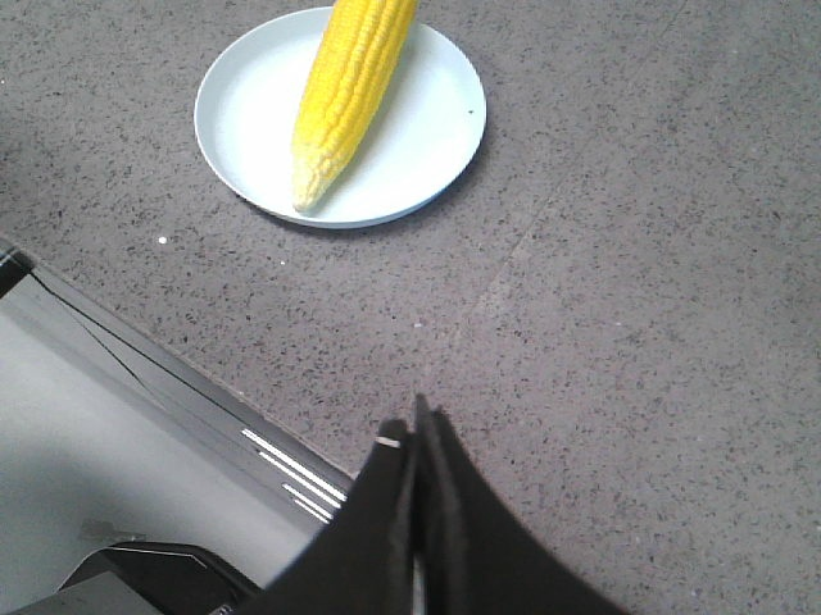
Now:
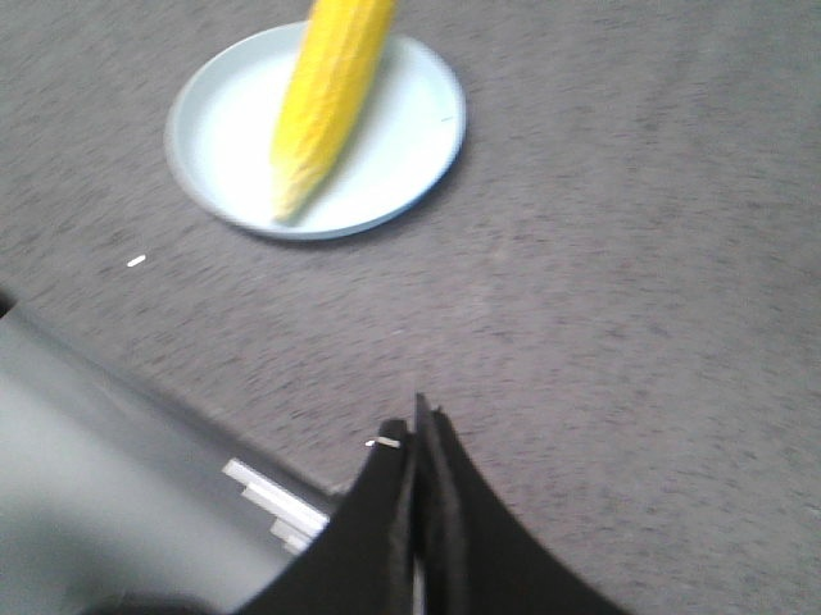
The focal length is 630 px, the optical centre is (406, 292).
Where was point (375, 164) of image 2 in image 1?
[399, 155]
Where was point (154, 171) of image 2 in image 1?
[178, 151]
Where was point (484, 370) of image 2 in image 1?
[501, 369]
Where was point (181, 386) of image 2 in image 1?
[201, 371]
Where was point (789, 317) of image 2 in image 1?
[805, 329]
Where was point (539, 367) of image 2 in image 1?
[556, 368]
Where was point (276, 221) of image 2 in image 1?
[298, 208]
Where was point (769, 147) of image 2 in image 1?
[793, 156]
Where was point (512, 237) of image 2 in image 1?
[533, 236]
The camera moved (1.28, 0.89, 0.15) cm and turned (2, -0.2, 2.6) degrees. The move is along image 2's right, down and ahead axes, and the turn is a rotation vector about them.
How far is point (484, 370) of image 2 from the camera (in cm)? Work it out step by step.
In image 1: (501, 369)
Lens distortion: small
With the camera's turn undone = (501, 369) rotated by (-2, 0.2, -2.6) degrees = (508, 387)
Shift in x = 508 − 484 = 24 px
Pixels from centre = 508 − 406 = 102 px
Depth = (focal length × move right − pixels from centre × move ahead) ÷ shift = (630 × 1.28 − 102 × 0.15) ÷ 24 = (806.4 − 15.3) ÷ 24 = 791.1 ÷ 24 = 33.0 cm
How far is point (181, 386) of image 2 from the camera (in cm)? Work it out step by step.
In image 1: (201, 371)
Lens distortion: small
With the camera's turn undone = (201, 371) rotated by (-2, 0.2, -2.6) degrees = (207, 403)
Shift in x = 207 − 181 = 26 px
Pixels from centre = 207 − 406 = -199 px
Depth = (focal length × move right − pixels from centre × move ahead) ÷ shift = (630 × 1.28 − (-199) × 0.15) ÷ 26 = (806.4 − (-29.85)) ÷ 26 = 836.25 ÷ 26 = 32.2 cm
